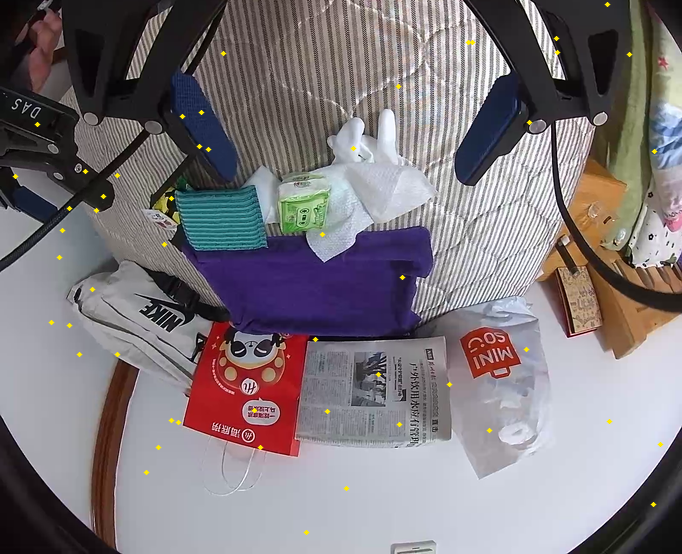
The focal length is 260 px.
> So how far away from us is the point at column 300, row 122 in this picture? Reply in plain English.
25.0 cm.
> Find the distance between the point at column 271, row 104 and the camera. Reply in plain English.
The point at column 271, row 104 sits about 23.5 cm away.
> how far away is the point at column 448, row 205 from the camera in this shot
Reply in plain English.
Close to 31.2 cm.
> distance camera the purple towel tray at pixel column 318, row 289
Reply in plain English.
44.2 cm.
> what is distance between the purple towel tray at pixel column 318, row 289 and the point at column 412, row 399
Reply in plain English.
Around 25.6 cm, point to point.
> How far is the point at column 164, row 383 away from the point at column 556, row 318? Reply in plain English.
My estimate is 113.3 cm.
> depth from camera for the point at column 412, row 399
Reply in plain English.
The depth is 40.2 cm.
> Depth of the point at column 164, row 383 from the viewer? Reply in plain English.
It's about 53.9 cm away.
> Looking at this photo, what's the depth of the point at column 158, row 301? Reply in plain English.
44.6 cm, roughly.
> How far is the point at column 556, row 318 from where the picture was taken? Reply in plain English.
That's 56.0 cm.
